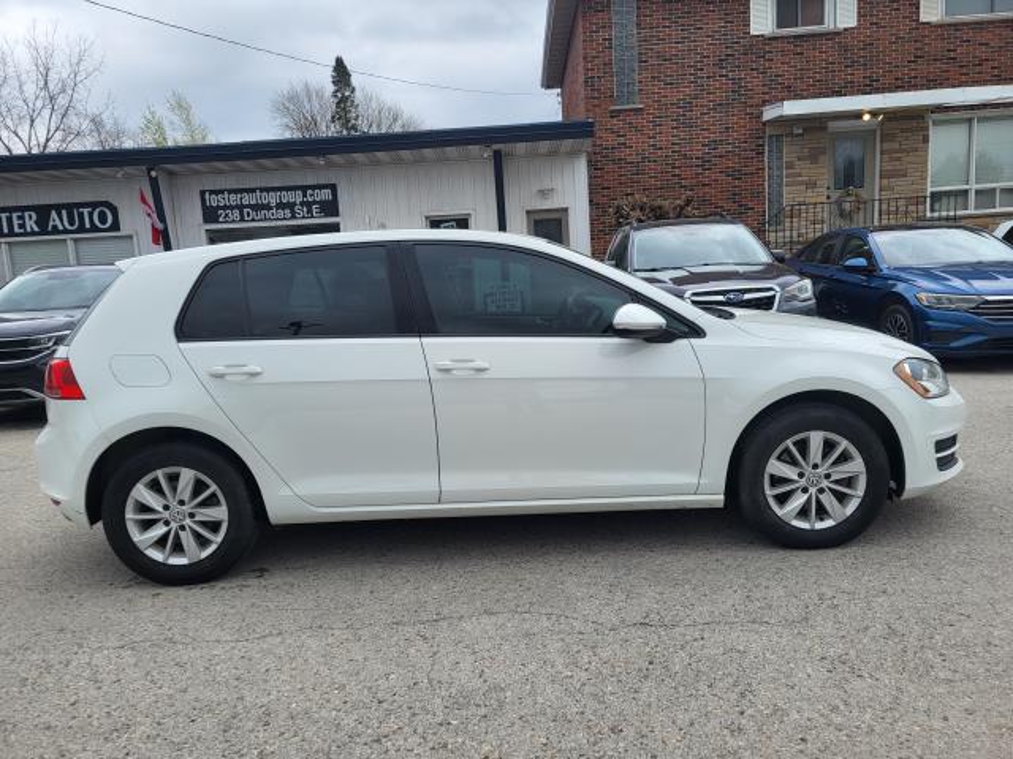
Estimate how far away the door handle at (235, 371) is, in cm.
303.0
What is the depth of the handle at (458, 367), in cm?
303.8
